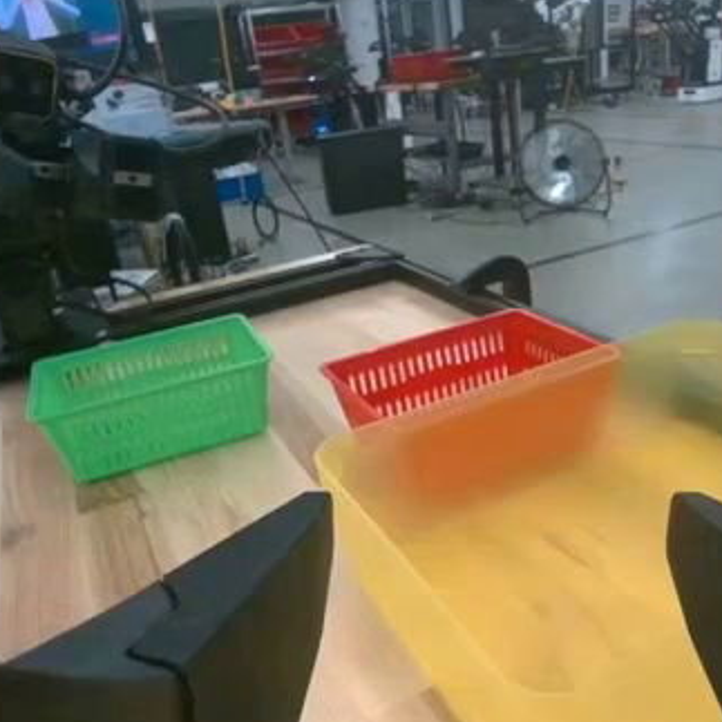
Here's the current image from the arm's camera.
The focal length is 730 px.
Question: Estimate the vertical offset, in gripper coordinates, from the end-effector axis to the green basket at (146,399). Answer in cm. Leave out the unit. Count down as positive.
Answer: 11

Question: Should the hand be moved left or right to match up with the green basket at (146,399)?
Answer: left

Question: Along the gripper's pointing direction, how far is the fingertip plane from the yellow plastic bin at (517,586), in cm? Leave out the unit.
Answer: 19

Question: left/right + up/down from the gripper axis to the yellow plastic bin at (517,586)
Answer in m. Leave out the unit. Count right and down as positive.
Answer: [0.03, 0.15]

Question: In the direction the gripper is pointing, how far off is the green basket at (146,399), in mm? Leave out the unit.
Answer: 334

